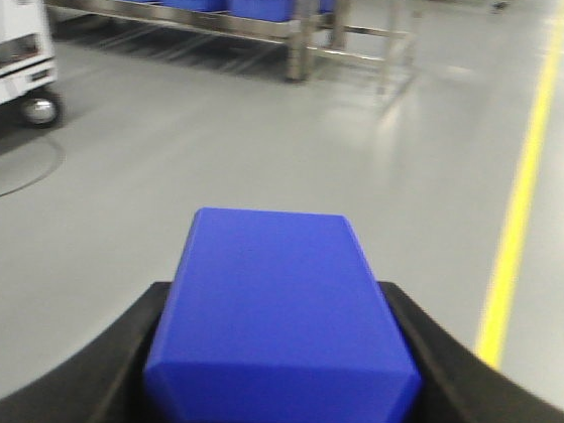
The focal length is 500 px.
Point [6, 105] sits 2.42 m from the camera.
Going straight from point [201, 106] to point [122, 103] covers 0.42 m.
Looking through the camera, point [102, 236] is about 1.72 m away.
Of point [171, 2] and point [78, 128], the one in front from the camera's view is point [78, 128].
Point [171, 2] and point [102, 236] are 1.80 m apart.
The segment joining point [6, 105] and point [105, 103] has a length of 0.47 m.
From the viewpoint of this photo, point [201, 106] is 2.65 m away.
